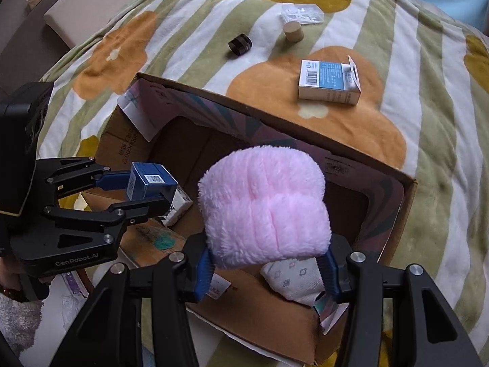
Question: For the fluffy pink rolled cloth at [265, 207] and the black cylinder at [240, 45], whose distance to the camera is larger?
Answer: the black cylinder

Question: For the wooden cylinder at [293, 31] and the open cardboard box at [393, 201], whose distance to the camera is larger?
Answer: the wooden cylinder

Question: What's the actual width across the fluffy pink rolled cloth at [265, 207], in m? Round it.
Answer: 0.06 m

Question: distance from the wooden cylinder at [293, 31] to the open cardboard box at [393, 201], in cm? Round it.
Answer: 32 cm

